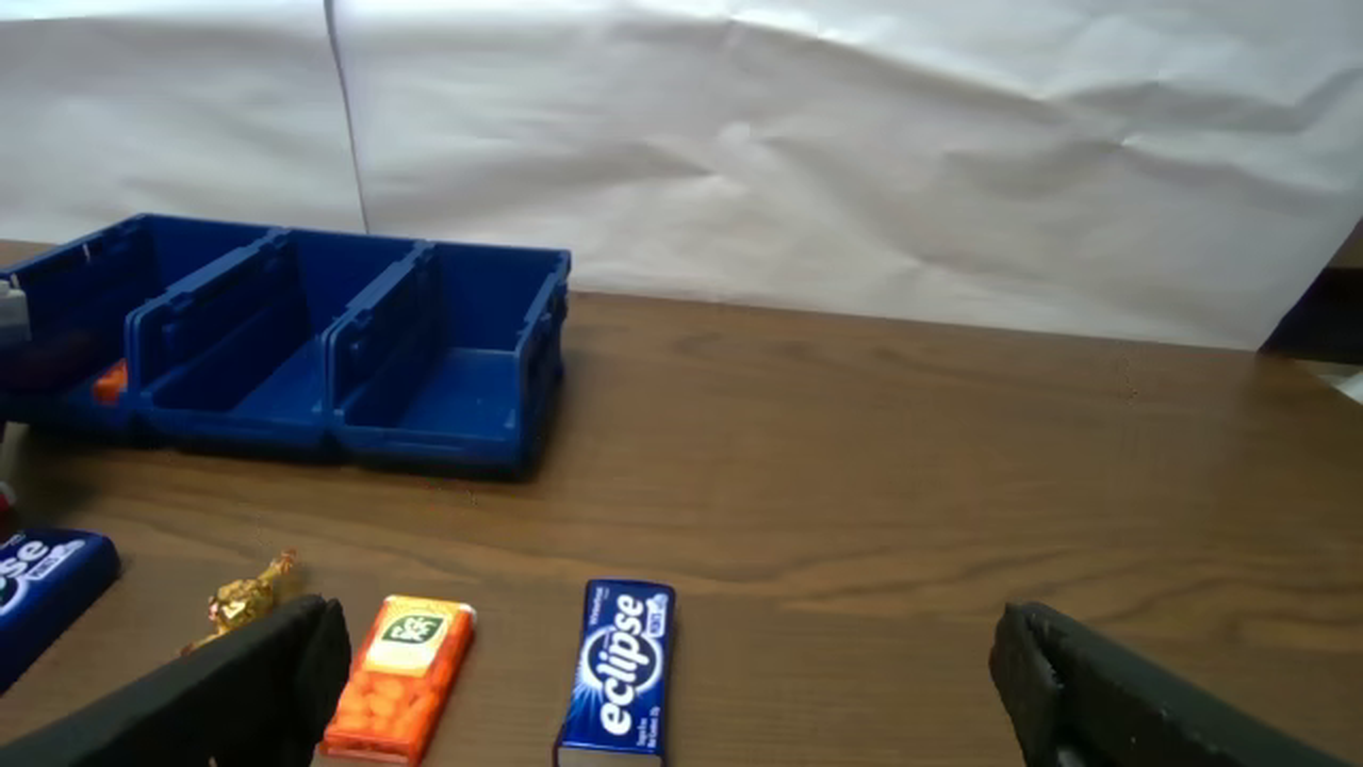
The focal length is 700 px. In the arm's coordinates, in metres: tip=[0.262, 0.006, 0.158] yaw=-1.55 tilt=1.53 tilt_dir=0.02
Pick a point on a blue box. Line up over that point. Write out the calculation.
Blue box: at (618, 665)
Where the gripper would land: below the picture
Offset right in the picture ≈ -0.014 m
Offset up in the picture ≈ 0.102 m
Picture right, in the arm's axes = (cos(yaw), sin(yaw)) = (cos(-1.55), sin(-1.55)) = (0.021, -1.000)
Picture up, in the arm's axes = (-sin(yaw), cos(yaw)) = (1.000, 0.021)
Move = offset right · picture right + offset up · picture up = -0.014 · (0.021, -1.000) + 0.102 · (1.000, 0.021) = (0.102, 0.016) m
Target = tip + move = (0.262, 0.006) + (0.102, 0.016) = (0.364, 0.022) m
Distance to move = √(0.102² + 0.016²) = 0.103 m
Lined up to begin with (within 0.02 m)? 0.103 ≥ 0.02, so no
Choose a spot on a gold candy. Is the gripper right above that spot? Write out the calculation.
Gold candy: at (252, 601)
Where the gripper would land: below the picture
Offset right in the picture ≈ -0.166 m
Offset up in the picture ≈ 0.126 m
Picture right, in the arm's axes = (cos(yaw), sin(yaw)) = (cos(-1.55), sin(-1.55)) = (0.021, -1.000)
Picture up, in the arm's axes = (-sin(yaw), cos(yaw)) = (1.000, 0.021)
Move = offset right · picture right + offset up · picture up = -0.166 · (0.021, -1.000) + 0.126 · (1.000, 0.021) = (0.123, 0.169) m
Target = tip + move = (0.262, 0.006) + (0.123, 0.169) = (0.385, 0.175) m
Distance to move = √(0.123² + 0.169²) = 0.209 m
Lined up (within 0.02 m)? 0.209 ≥ 0.02, so no
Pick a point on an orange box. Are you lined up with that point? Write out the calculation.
Orange box: at (401, 653)
Where the gripper would land: below the picture
Offset right in the picture ≈ -0.097 m
Offset up in the picture ≈ 0.105 m
Picture right, in the arm's axes = (cos(yaw), sin(yaw)) = (cos(-1.55), sin(-1.55)) = (0.021, -1.000)
Picture up, in the arm's axes = (-sin(yaw), cos(yaw)) = (1.000, 0.021)
Move = offset right · picture right + offset up · picture up = -0.097 · (0.021, -1.000) + 0.105 · (1.000, 0.021) = (0.103, 0.099) m
Target = tip + move = (0.262, 0.006) + (0.103, 0.099) = (0.365, 0.105) m
Distance to move = √(0.103² + 0.099²) = 0.143 m
Lined up (within 0.02 m)? 0.143 ≥ 0.02, so no
